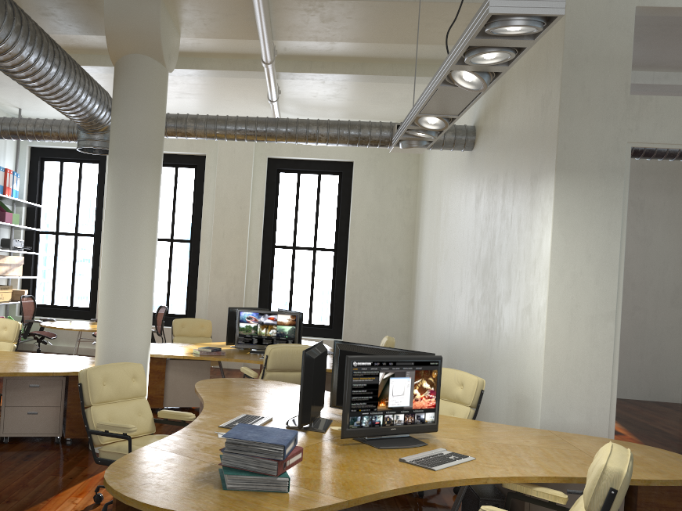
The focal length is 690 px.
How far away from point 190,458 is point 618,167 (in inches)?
171

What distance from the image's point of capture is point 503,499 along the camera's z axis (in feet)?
15.3

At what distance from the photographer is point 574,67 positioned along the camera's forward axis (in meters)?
6.16

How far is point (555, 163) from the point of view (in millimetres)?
6138

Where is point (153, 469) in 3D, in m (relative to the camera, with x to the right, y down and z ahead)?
(-0.93, 1.07, 3.36)

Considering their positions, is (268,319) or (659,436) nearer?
(268,319)

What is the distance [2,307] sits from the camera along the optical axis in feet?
40.4

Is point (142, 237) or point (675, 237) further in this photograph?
point (675, 237)

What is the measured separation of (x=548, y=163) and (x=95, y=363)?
441 cm

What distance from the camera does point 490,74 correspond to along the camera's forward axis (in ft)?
12.8

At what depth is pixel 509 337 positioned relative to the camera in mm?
7019

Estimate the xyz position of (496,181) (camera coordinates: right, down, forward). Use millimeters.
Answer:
(1629, -796, 7888)

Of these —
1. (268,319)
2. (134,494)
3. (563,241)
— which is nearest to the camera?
(134,494)

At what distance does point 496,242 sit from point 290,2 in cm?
333

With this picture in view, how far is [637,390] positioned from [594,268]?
8011 millimetres

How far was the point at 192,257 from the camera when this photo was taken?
12.9 meters

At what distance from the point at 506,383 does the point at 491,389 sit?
0.53m

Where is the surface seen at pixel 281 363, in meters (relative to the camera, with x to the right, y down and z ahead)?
(-0.64, 1.16, 7.43)

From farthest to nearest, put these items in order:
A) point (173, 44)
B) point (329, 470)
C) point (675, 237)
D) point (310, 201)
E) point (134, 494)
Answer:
point (310, 201)
point (675, 237)
point (173, 44)
point (329, 470)
point (134, 494)

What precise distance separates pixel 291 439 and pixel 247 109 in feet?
28.7

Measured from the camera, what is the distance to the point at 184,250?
19389 mm

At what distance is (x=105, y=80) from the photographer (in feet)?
32.0

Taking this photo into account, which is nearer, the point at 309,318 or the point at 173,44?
the point at 173,44
